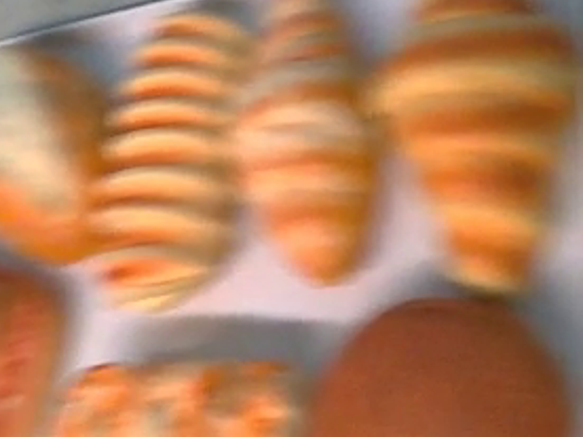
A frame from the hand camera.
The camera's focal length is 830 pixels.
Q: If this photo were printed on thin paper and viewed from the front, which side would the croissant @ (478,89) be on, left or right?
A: right
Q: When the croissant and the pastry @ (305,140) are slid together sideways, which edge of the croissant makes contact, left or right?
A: left
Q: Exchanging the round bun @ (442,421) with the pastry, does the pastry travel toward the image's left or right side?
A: right
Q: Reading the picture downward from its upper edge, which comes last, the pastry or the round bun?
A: the round bun
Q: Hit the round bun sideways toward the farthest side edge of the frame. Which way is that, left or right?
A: left
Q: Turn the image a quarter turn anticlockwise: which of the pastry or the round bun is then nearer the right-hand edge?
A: the round bun
